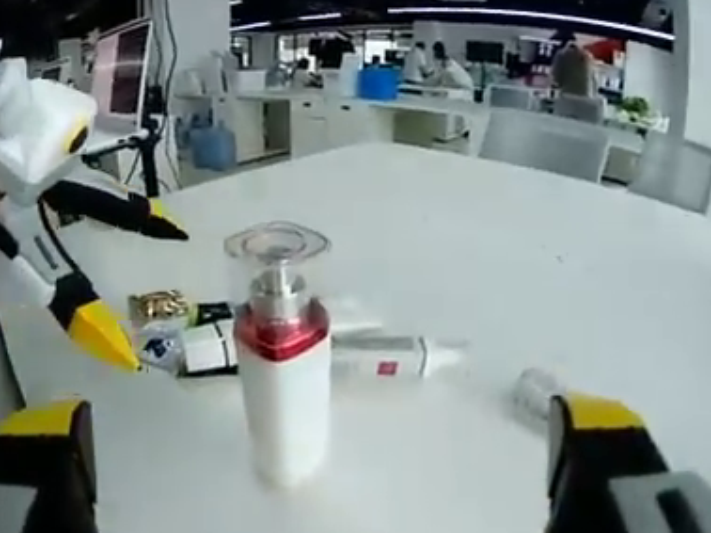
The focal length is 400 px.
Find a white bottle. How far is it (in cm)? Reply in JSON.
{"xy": [283, 324], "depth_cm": 16.8}
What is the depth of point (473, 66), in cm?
472.0
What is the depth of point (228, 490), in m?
0.206
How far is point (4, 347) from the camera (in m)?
0.313
